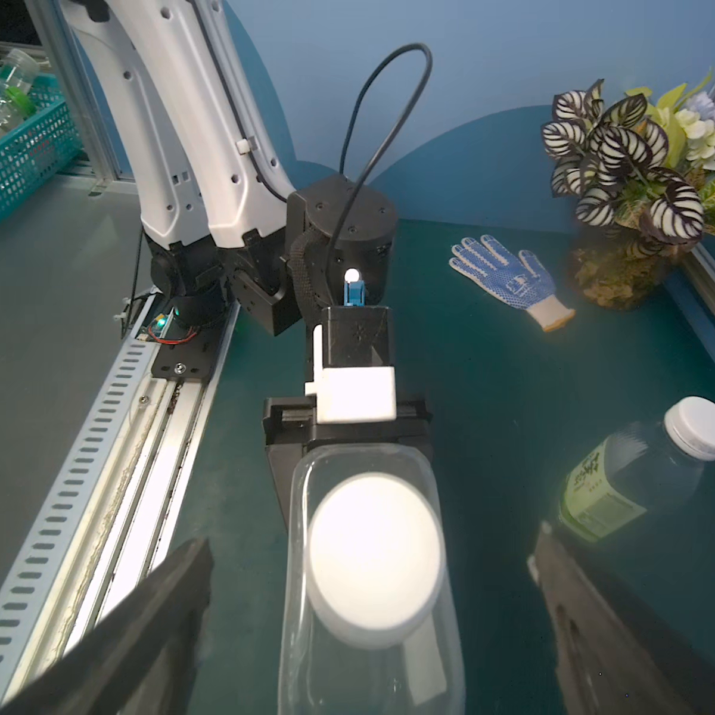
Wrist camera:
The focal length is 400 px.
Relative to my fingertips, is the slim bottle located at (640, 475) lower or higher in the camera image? higher
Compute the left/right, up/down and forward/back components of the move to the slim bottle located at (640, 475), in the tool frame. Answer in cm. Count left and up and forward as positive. -21.4, -15.3, 18.4
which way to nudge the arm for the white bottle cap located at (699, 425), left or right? right
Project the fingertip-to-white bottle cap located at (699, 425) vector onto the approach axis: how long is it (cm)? 17.6
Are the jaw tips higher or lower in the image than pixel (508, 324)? lower
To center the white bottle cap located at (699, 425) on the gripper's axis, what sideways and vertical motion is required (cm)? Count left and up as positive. -23.6, -10.0
